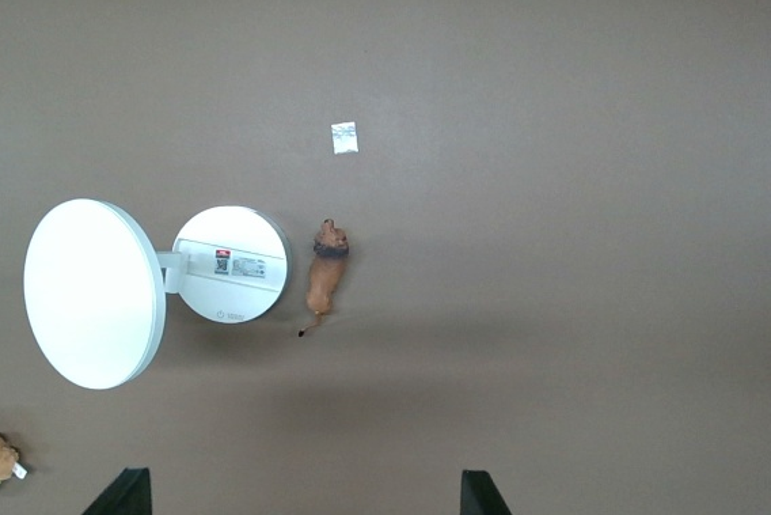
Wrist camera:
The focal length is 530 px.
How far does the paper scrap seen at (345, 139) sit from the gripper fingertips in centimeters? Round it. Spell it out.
Forty-three centimetres.
